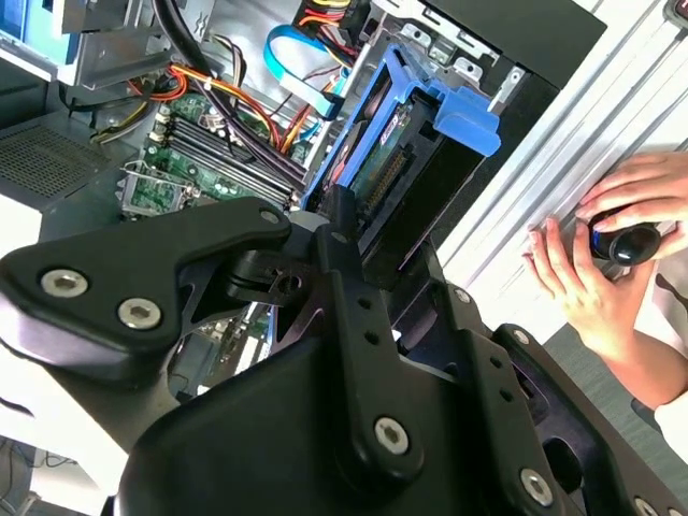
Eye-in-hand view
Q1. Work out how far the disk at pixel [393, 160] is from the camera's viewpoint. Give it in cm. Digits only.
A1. 13.3

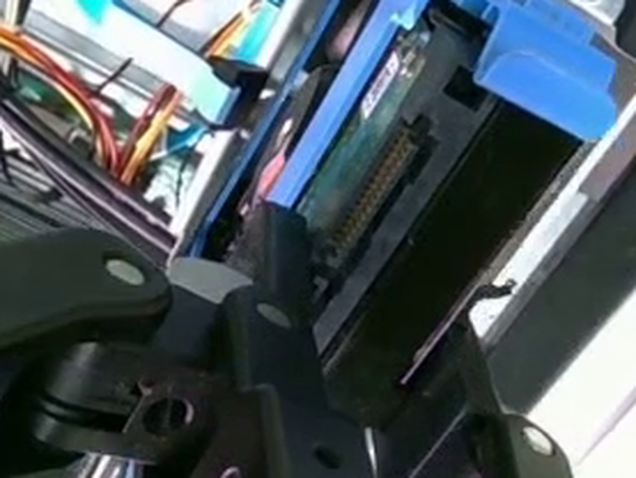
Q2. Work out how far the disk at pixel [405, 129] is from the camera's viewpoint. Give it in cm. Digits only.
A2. 13.9

